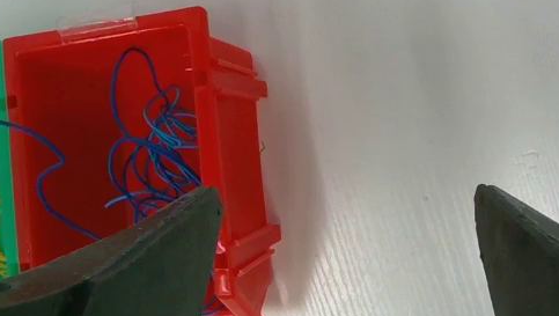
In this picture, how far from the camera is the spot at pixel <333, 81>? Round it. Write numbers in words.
Thirty centimetres
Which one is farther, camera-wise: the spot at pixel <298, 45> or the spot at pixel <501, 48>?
The spot at pixel <298, 45>
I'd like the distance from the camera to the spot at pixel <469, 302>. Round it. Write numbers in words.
Twenty-eight centimetres
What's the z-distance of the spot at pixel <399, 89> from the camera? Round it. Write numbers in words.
Twenty-nine centimetres
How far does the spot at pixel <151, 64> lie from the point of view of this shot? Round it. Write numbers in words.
Thirty-three centimetres
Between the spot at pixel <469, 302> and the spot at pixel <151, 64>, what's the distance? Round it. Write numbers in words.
Twenty-four centimetres
